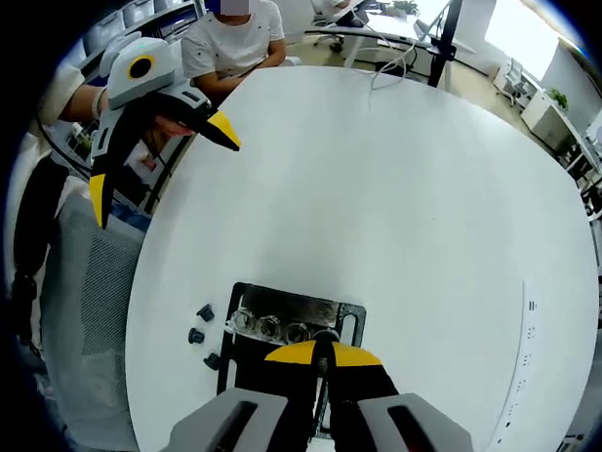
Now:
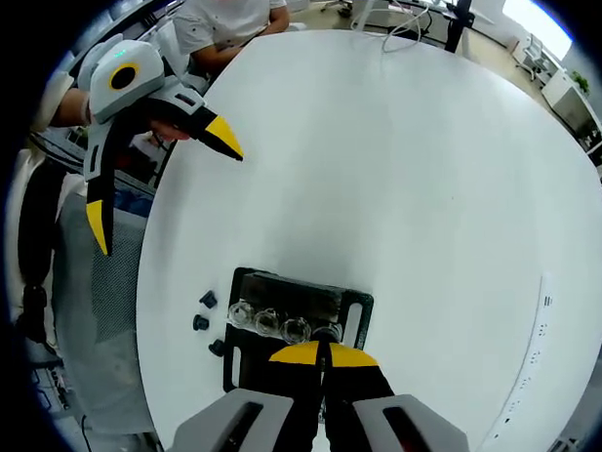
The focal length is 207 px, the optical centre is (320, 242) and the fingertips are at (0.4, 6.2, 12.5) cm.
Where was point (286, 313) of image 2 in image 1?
[288, 318]
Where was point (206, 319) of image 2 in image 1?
[201, 333]
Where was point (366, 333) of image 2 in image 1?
[360, 341]
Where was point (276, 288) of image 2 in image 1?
[277, 296]
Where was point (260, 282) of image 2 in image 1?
[262, 291]
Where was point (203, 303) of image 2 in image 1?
[200, 315]
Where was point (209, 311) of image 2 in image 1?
[205, 325]
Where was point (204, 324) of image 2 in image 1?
[199, 337]
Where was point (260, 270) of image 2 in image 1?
[257, 285]
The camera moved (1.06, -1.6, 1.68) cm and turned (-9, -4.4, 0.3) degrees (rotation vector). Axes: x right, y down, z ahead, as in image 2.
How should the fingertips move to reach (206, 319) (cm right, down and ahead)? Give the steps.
Same point in image 1: (201, 333)
Lens distortion: too large to triangulate
Depth by eye ≈ 19.0 cm
Right of the camera ≈ -12.4 cm
Down from the camera ≈ 8.4 cm
From the fingertips = (right, down, depth) - fingertips = (-12.4, 8.4, 19.0) - (0.4, 6.2, 12.5) = (-12.8, 2.2, 6.5) cm
Between the fingers? no
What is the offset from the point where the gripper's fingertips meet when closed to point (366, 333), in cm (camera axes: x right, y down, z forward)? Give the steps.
Same point in image 1: (360, 341)
Lens distortion: small
Without the rotation = (360, 341) rotated by (9, 4.4, -0.3) degrees = (374, 305)
Shift in y = 305 - 333 = -28 px
Pixels from centre = 305 - 242 = 63 px
Depth = (focal length × move down - pixels from centre × move ahead) / shift = (207 × (-1.6) - 63 × 1.68) / (-28) = (-331.2 - 105.84) / (-28) = -437.04 / (-28) = 15.6 cm
Right of the camera ≈ 3.8 cm
Down from the camera ≈ 7.4 cm
From the fingertips = (right, down, depth) - fingertips = (3.8, 7.4, 15.6) - (0.4, 6.2, 12.5) = (3.4, 1.2, 3.1) cm
Between the fingers? no
